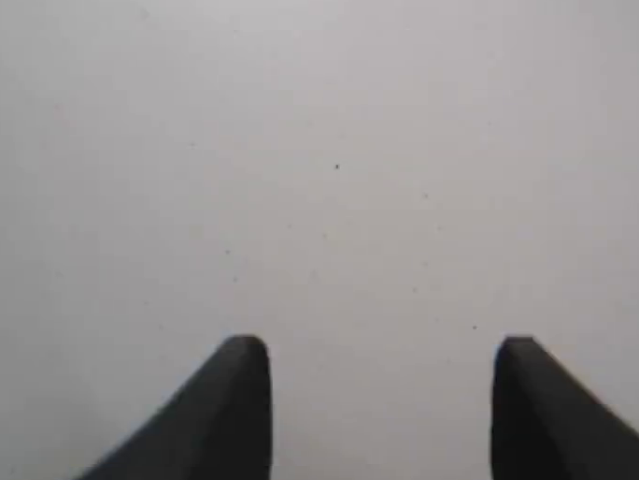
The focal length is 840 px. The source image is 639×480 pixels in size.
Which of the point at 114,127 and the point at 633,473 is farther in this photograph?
the point at 114,127

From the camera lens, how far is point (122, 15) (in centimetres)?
17.1

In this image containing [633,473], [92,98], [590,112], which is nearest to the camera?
[633,473]

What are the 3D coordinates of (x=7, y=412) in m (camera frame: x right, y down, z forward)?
(-0.063, 0.035, 0.179)

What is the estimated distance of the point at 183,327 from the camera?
18.6 cm

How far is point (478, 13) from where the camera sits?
191 millimetres

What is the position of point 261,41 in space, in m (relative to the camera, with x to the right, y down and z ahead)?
(-0.012, -0.042, 0.179)

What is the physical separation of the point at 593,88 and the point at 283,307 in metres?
0.09

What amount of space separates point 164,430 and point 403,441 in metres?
0.12

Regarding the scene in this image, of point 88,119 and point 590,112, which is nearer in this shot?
point 88,119

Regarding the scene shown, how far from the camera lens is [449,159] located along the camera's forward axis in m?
0.20

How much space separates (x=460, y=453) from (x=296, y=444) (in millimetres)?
42

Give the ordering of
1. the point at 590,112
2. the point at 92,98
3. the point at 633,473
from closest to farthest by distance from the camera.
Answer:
the point at 633,473, the point at 92,98, the point at 590,112

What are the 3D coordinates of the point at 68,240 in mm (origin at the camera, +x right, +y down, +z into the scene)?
(-51, 0, 176)

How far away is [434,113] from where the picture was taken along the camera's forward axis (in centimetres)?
19.3

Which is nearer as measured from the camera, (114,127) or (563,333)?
(114,127)

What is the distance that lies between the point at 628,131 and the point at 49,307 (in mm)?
143

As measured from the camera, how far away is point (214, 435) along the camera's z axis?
0.09 metres

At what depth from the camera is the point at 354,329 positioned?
197 mm

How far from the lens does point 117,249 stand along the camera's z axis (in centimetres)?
17.9

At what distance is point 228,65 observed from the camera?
178 millimetres

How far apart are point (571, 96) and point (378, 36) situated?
0.05 m

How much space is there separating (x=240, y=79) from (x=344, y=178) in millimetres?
32
